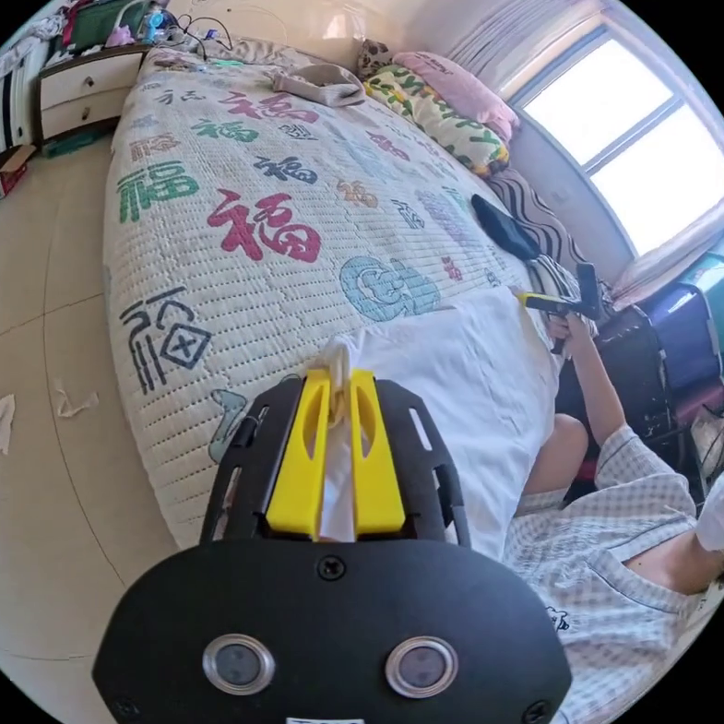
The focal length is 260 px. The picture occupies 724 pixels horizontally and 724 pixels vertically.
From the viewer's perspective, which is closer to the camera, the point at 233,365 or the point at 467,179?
the point at 233,365

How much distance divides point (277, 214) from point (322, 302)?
0.12m

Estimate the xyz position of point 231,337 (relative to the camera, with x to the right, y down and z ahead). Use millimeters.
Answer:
(-98, -19, 180)

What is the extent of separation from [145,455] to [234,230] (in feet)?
0.72

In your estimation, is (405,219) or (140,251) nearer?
(140,251)

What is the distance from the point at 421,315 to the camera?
29.2 centimetres

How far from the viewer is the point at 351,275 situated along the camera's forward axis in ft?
0.93

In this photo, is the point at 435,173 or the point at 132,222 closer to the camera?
the point at 132,222

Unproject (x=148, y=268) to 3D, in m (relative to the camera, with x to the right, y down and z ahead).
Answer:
(-0.181, -0.082, 0.166)

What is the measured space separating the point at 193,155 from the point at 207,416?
349 millimetres

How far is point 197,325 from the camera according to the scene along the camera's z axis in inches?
6.69

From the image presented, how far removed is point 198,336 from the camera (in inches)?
6.60

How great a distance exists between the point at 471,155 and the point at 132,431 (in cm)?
170.0

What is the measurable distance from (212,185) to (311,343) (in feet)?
0.75

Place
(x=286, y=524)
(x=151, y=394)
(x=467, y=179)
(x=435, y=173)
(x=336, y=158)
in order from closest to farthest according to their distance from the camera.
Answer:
(x=286, y=524)
(x=151, y=394)
(x=336, y=158)
(x=435, y=173)
(x=467, y=179)

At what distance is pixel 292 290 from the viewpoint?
0.751 feet

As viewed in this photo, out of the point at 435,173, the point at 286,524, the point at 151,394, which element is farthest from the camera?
the point at 435,173

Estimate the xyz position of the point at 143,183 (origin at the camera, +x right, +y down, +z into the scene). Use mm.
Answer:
(-249, -213, 187)

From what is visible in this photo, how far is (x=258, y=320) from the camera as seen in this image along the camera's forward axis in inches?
7.77

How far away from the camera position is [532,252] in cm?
77.1

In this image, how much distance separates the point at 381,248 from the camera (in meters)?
0.33

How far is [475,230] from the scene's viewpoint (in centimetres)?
59.5

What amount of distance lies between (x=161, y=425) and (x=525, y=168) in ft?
7.25
